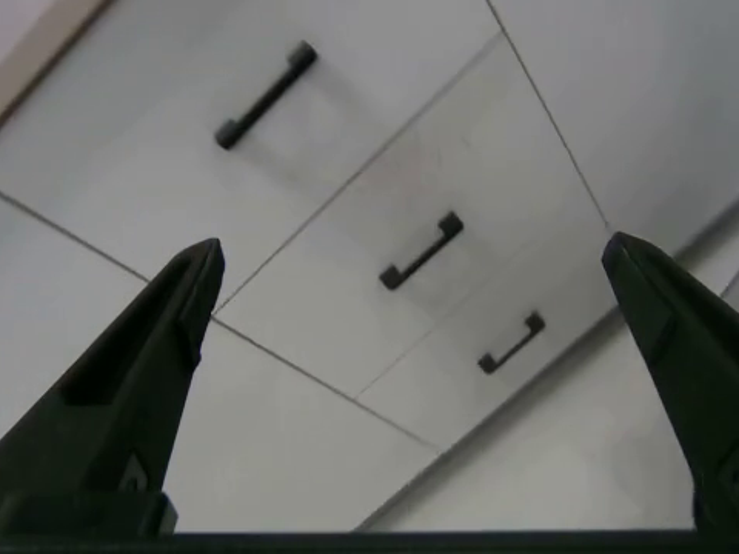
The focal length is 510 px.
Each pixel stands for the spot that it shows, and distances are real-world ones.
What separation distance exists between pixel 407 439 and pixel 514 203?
12.81 inches

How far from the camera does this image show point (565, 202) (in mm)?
531

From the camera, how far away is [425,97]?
1.391 ft

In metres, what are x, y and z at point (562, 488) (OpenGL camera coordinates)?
(0.276, -0.302, -0.703)

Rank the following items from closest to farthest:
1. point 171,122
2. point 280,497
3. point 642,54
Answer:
point 171,122 < point 642,54 < point 280,497

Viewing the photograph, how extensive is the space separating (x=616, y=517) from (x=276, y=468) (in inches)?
17.64

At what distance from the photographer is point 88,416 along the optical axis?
3.06 inches

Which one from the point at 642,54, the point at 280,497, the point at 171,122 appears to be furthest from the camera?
the point at 280,497

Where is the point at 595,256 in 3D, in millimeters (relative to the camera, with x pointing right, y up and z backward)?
(267, 24, -589)

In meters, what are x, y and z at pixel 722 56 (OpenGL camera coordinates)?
(0.362, 0.226, -0.508)

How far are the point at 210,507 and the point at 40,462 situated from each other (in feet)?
1.92

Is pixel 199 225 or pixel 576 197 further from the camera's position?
pixel 576 197

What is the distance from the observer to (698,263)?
0.66 meters

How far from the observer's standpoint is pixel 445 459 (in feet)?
2.26

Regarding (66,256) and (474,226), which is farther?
(474,226)

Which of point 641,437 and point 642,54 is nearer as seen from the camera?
point 642,54

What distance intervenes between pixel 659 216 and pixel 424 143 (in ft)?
1.10

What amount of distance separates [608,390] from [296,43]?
2.130 feet

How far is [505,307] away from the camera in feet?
1.90

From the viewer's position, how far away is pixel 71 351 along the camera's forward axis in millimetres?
439

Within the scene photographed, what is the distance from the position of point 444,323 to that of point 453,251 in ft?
0.30

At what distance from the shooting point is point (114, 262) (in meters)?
0.41

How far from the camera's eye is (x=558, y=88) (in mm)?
461
